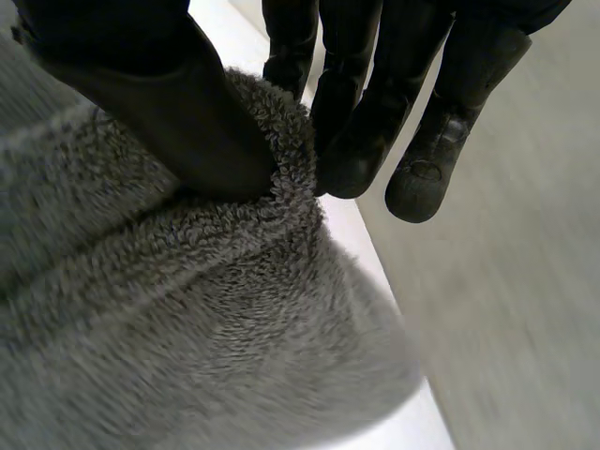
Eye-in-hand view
> How much farther from the camera is point x=480, y=136 than point x=410, y=429?
roughly 0.181 m
> the depth at point x=439, y=319?
roughly 0.615 m
> distance from camera to point x=472, y=204?
roughly 0.627 m
> Is point x=472, y=341 nearer than 1 m to the camera or not? Reply YES or NO.
YES
> Can you tell how far point x=497, y=292 is from the camera?
roughly 0.577 m
> Give me the depth of point x=486, y=163.
roughly 0.629 m
> Point x=472, y=341 from point x=410, y=429, distance?
roughly 0.193 m
